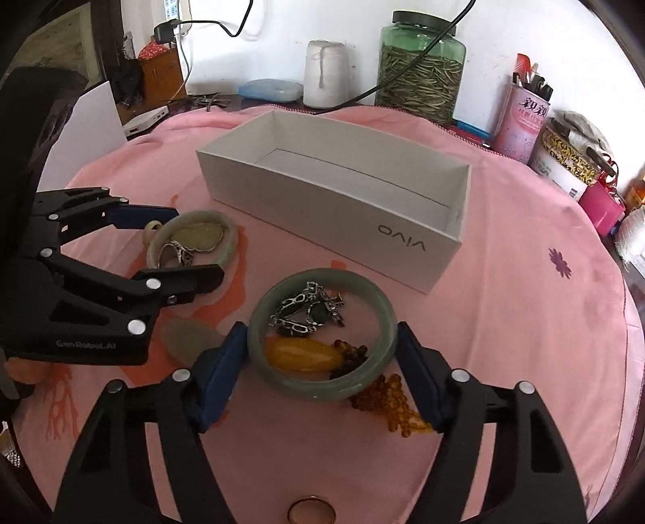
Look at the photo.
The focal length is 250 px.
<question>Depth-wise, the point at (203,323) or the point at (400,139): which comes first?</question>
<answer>Looks like the point at (203,323).</answer>
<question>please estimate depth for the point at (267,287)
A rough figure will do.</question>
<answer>It's about 14 cm away.</answer>
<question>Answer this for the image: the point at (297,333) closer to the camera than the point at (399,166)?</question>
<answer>yes</answer>
